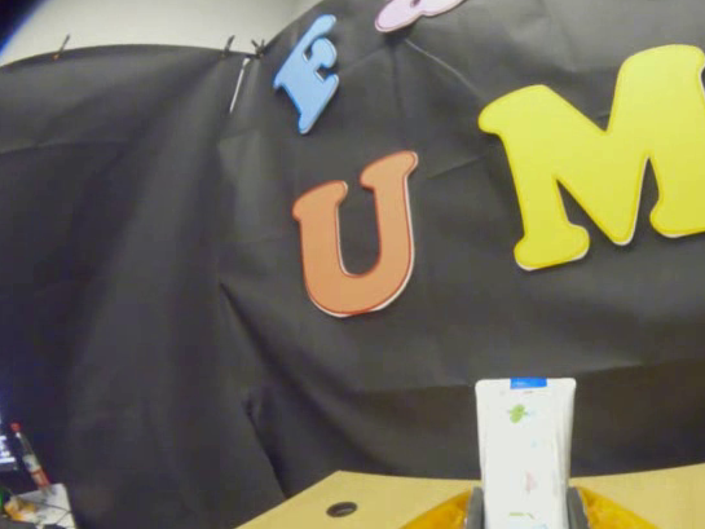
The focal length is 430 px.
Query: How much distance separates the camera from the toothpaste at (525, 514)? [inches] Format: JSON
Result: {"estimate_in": 3.7}
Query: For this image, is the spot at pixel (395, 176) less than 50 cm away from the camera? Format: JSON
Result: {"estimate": false}
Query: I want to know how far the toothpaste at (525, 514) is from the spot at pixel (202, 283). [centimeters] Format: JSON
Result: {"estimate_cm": 113.8}
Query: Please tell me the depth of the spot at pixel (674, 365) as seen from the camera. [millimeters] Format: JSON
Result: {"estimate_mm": 399}
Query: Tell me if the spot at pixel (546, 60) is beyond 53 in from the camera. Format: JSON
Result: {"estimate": false}
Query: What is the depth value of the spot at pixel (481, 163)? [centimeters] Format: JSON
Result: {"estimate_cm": 63.9}
